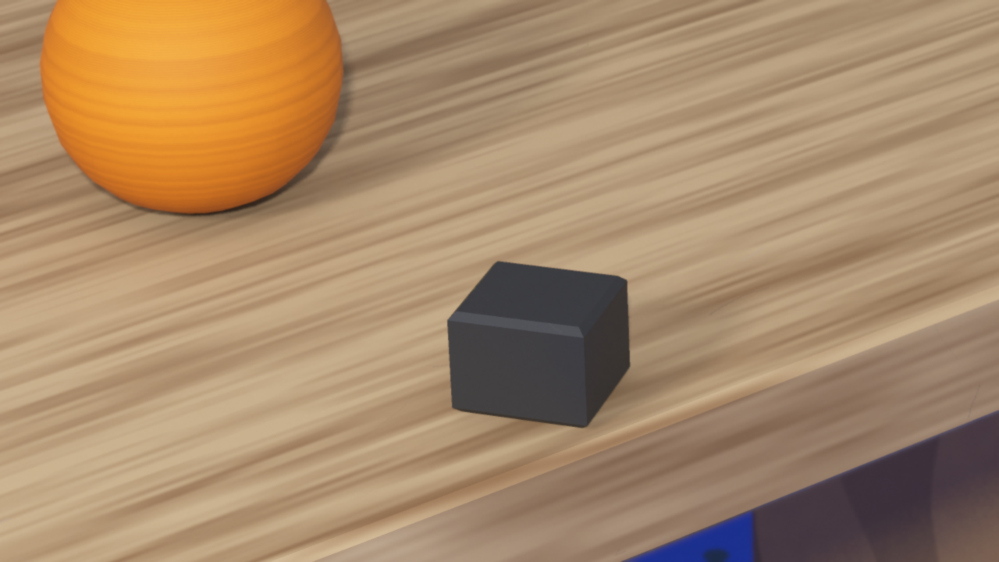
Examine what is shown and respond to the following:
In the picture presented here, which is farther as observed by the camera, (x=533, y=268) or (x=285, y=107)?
(x=285, y=107)

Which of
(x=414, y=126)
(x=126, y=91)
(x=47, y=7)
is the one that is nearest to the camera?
(x=126, y=91)

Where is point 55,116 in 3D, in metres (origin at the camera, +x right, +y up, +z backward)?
(-0.095, 0.035, -0.834)

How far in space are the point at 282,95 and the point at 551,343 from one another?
0.351 feet

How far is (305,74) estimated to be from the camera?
0.826 metres

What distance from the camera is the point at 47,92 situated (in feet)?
2.739

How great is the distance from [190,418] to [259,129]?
0.271ft

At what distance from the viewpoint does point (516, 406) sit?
756mm

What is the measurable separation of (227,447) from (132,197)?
10.1 centimetres

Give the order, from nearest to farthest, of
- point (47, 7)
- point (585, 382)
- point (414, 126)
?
point (585, 382)
point (414, 126)
point (47, 7)

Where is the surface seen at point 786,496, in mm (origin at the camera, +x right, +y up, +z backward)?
(58, -43, -785)

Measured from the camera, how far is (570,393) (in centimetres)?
75.0

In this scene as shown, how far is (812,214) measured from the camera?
83.6cm

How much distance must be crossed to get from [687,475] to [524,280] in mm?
50

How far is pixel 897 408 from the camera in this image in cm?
79.4

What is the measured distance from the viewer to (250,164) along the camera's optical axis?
0.826 metres

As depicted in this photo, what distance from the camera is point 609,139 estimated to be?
87.6 cm

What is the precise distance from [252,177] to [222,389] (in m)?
0.070

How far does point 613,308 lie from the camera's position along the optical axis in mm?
759

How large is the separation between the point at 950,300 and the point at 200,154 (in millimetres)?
160

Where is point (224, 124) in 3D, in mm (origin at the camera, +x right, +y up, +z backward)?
(-58, 33, -818)

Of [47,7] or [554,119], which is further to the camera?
[47,7]

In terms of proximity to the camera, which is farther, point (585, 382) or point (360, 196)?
point (360, 196)
